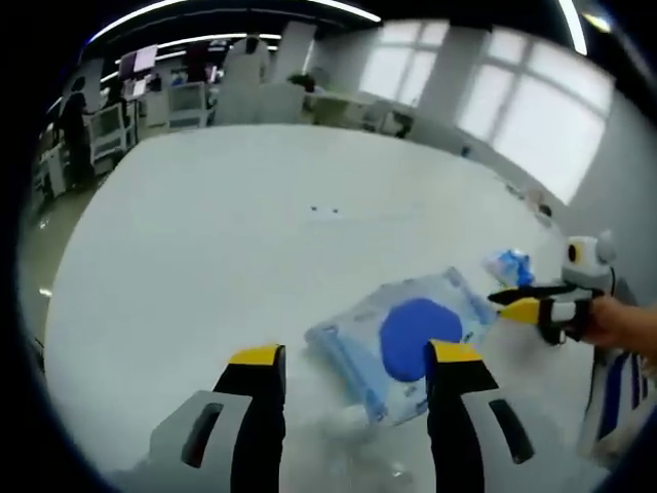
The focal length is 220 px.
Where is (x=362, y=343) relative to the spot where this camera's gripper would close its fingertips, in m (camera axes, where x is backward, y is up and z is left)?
(-0.055, -0.028, -0.013)

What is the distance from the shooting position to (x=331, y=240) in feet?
0.932

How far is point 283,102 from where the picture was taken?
0.868 meters

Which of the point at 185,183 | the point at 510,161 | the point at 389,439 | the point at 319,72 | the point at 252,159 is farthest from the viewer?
the point at 319,72

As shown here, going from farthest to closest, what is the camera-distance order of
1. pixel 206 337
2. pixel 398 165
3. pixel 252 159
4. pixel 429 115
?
pixel 429 115 → pixel 398 165 → pixel 252 159 → pixel 206 337

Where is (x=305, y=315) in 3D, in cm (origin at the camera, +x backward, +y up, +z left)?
(-19.8, -5.9, 4.3)

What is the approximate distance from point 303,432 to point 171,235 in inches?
10.48

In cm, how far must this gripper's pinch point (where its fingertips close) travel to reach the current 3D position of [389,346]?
7.8

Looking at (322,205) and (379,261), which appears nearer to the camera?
(379,261)

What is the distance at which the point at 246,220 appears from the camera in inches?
10.63

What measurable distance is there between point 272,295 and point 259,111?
3.414ft

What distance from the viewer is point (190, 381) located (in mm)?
117

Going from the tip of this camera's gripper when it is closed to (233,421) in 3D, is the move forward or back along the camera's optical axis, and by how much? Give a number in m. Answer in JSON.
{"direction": "back", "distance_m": 0.079}

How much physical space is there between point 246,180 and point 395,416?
0.399m

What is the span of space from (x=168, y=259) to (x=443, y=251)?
39.7cm

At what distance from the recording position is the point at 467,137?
207.7cm

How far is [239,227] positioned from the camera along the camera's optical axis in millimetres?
256

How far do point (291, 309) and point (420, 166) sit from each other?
2.198 feet

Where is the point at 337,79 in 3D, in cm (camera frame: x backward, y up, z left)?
(-375.2, 389.4, 29.8)

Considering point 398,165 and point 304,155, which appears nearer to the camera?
point 304,155

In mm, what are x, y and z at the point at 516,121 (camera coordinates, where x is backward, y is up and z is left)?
(-1498, 1410, -1782)

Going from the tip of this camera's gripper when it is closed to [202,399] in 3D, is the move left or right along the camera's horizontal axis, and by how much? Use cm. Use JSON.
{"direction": "left", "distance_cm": 4.9}

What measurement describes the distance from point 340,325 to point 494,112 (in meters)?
2.763

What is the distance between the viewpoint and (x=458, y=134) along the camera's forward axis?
145.7 cm

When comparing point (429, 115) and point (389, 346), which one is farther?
point (429, 115)

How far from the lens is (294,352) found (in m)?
0.169

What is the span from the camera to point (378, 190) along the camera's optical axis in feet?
1.423
